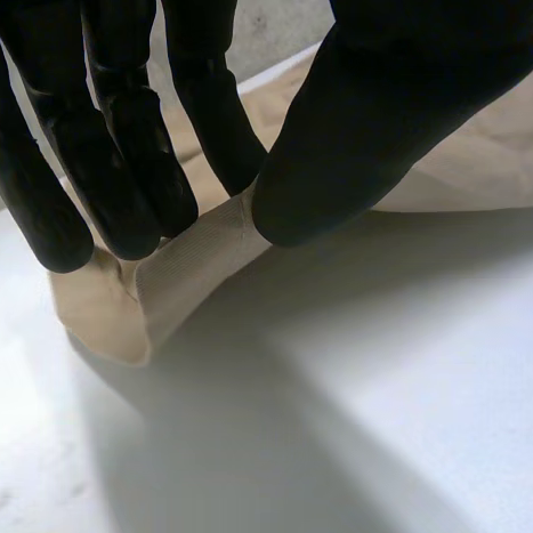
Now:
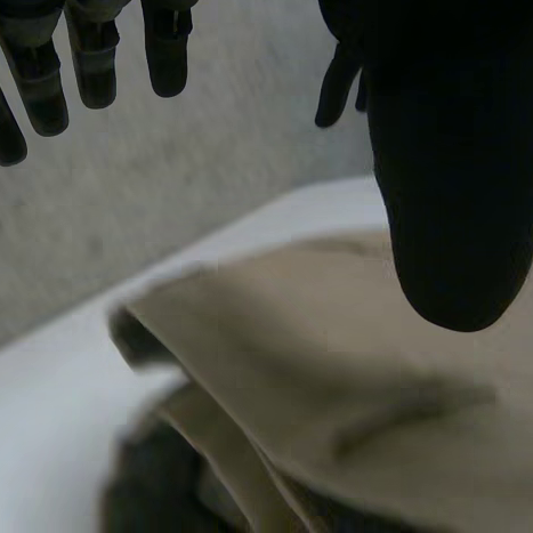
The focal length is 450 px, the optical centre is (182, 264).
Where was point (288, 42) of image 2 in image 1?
out of view
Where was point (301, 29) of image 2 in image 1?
out of view
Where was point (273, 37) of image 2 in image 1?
out of view
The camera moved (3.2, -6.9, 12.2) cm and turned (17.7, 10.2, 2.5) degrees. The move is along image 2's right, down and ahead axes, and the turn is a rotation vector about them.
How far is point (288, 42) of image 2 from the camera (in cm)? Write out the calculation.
Match in image 1: out of view, so can't triangulate
Depth: about 83.6 cm
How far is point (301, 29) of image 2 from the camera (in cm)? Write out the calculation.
Match in image 1: out of view, so can't triangulate
Depth: about 85.2 cm
